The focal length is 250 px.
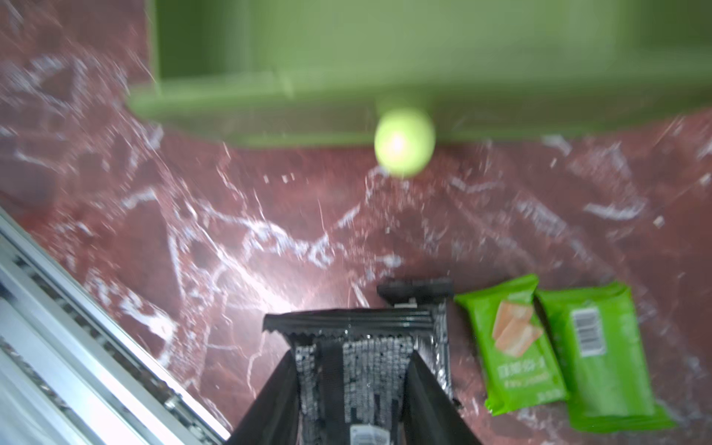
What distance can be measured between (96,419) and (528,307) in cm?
33.1

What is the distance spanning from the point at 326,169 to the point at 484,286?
14.2 cm

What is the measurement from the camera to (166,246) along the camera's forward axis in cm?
20.6

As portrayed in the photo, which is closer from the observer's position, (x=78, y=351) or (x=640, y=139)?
(x=640, y=139)

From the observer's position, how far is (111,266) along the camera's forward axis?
210 millimetres

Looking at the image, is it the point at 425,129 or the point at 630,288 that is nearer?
the point at 425,129

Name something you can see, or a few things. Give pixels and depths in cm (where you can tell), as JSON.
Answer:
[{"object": "drawer", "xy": [346, 58]}, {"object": "black cookie packet", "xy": [369, 346]}, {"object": "green packets", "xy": [507, 346], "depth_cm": 16.1}, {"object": "marble table", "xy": [247, 292], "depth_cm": 19.6}]

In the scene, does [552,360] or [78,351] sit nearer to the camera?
[552,360]

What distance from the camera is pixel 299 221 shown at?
0.642ft

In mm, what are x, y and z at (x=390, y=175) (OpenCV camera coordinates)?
(31, -31, 192)

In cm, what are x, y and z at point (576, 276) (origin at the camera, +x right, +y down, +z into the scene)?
(15.7, 3.8, 17.3)

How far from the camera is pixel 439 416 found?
63mm

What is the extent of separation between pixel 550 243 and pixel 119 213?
1.117 feet

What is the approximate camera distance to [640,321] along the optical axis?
0.168 m

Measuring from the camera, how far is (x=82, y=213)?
0.216 metres

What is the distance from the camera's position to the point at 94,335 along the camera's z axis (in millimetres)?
221

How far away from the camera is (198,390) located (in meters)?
0.193

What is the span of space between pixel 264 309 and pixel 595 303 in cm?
22.4
